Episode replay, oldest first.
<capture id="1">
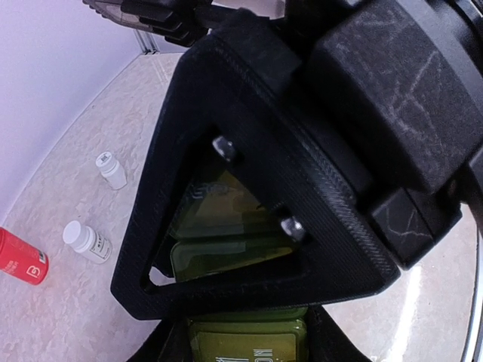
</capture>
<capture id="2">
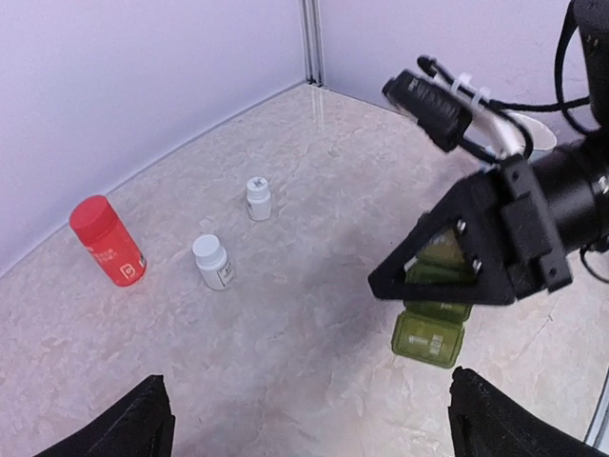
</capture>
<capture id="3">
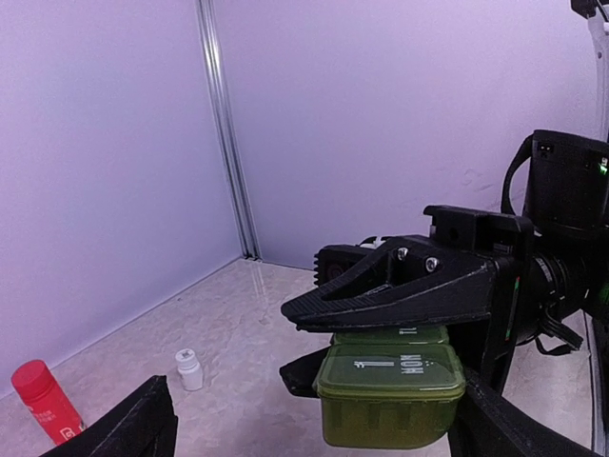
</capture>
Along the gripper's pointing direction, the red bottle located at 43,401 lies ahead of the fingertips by 83 mm.
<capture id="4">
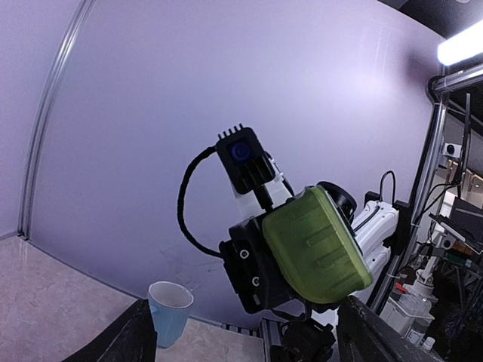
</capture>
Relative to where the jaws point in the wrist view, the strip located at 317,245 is 32 mm up.
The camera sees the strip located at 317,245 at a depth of 83 mm.
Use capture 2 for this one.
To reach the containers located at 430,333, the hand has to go right.
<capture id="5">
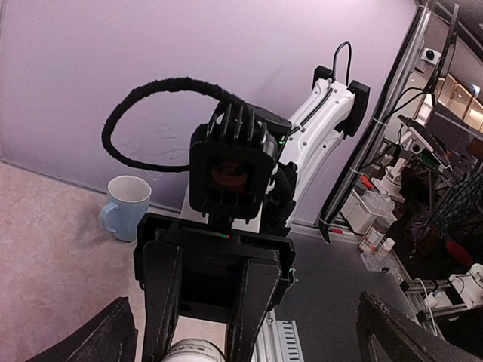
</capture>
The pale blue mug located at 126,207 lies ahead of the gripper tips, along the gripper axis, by 301 mm.
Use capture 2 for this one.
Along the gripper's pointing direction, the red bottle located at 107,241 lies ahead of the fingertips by 216 mm.
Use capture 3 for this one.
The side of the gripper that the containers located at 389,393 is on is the right.
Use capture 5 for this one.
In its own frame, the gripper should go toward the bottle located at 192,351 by 22 mm left and 17 mm down.
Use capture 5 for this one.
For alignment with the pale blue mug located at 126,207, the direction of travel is left.
